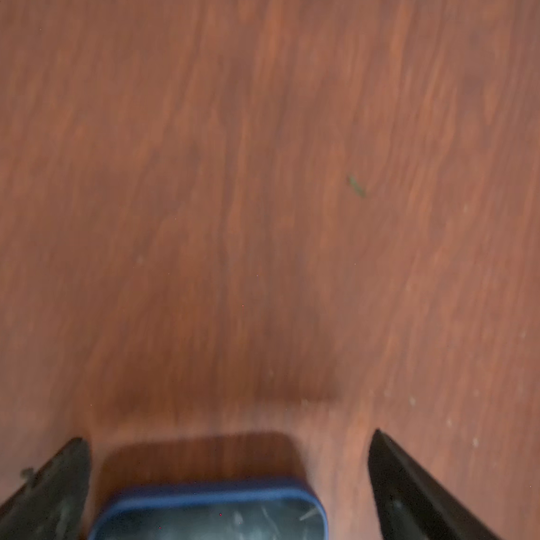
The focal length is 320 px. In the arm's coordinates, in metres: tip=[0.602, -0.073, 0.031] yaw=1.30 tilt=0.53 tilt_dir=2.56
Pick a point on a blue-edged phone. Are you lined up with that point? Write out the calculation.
Blue-edged phone: pixel (207, 511)
Where the gripper would land: (226, 425)
Gap right in the image ≈ -0.007 m
Gap up in the image ≈ -0.020 m
Image right, in the arm's axes = (cos(yaw), sin(yaw)) = (cos(1.30), sin(1.30)) = (0.267, 0.964)
Image up, in the arm's axes = (-sin(yaw), cos(yaw)) = (-0.964, 0.267)
Move = gap right × image right + gap up × image up = -0.007 × (0.267, 0.964) + (-0.020) × (-0.964, 0.267) = (0.017, -0.012) m
Goal = tip + move = (0.602, -0.073) + (0.017, -0.012) = (0.619, -0.085) m
Length of the move = √(0.017² + (-0.012)²) = 0.021 m
Lined up (within 0.02 m)? 0.021 ≥ 0.02, so no
